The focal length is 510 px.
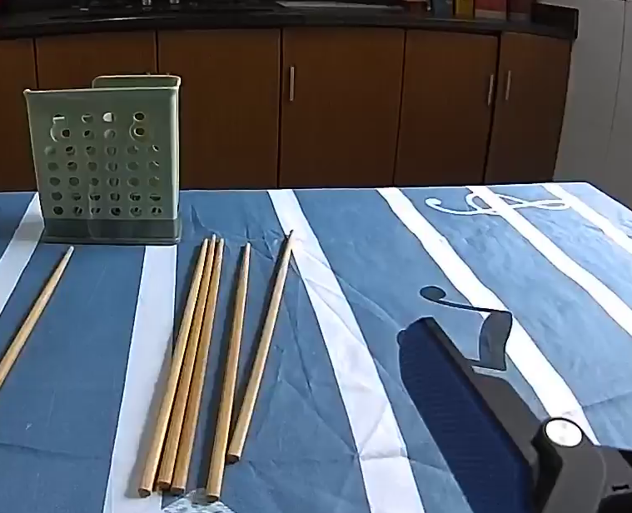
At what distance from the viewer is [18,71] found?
4.174 ft

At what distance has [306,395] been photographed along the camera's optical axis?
30.7 cm

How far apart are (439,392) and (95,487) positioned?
7.92 inches

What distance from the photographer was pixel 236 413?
0.942ft

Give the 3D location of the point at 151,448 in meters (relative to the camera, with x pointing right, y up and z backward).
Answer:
(-0.081, -0.104, -0.249)

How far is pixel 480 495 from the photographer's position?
83 mm

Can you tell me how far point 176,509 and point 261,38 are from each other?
143.2cm

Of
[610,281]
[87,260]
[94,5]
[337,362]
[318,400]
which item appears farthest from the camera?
[94,5]

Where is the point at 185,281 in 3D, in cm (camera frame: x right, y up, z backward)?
(-10.3, -2.1, -40.1)

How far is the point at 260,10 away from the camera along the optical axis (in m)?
1.458

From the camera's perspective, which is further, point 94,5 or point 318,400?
point 94,5

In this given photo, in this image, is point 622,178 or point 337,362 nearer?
point 337,362

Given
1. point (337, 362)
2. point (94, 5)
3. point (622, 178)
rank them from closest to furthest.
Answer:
1. point (337, 362)
2. point (94, 5)
3. point (622, 178)

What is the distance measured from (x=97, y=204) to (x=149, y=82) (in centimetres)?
11.9

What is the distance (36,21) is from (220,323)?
4.771ft

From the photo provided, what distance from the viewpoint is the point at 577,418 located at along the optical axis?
0.975ft

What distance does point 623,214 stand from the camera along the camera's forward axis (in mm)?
607

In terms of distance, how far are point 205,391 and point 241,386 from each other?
2.2 cm

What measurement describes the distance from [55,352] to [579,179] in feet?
6.420

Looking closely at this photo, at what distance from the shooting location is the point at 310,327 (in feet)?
1.208

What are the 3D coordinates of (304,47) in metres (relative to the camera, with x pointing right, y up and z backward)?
(-0.018, 0.626, -1.476)

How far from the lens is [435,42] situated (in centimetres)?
157.1

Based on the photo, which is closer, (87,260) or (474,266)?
(87,260)
